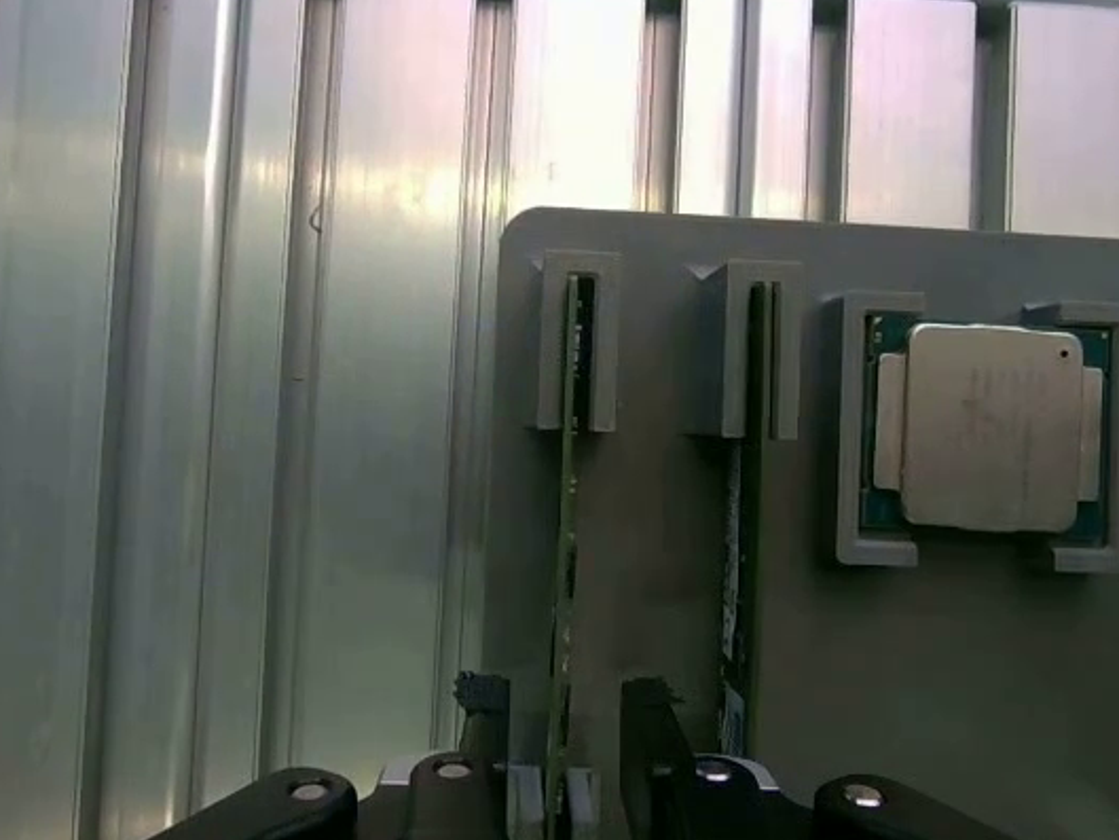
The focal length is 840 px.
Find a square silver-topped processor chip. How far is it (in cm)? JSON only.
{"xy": [993, 428], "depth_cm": 17.3}
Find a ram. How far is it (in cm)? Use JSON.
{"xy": [570, 489], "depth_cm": 16.4}
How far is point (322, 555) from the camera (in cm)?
18.9
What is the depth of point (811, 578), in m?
0.18
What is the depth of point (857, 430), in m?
0.18
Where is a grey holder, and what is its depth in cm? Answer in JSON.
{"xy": [654, 576], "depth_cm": 18.2}
